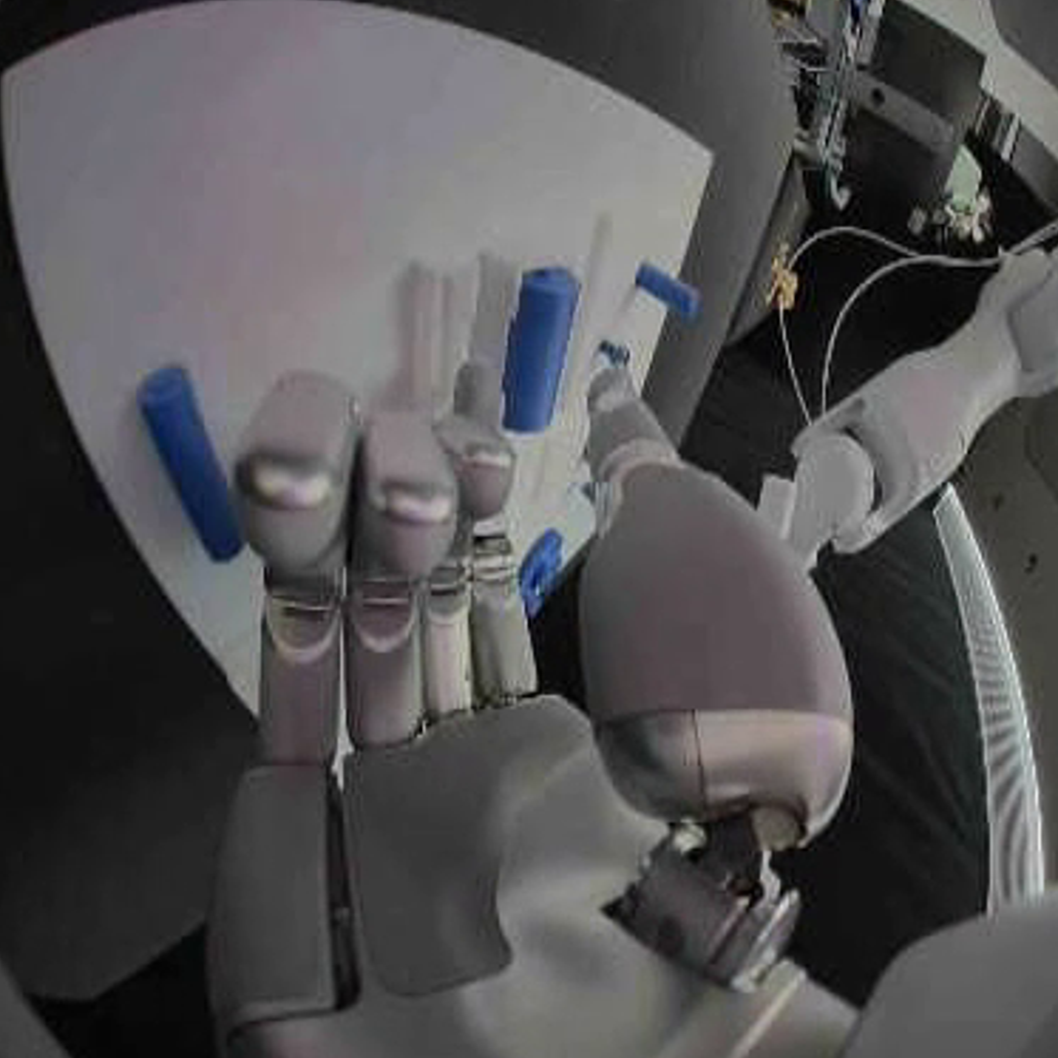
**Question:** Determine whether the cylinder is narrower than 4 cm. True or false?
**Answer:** true

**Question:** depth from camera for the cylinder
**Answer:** 15.1 cm

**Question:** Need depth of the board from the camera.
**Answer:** 6.3 cm

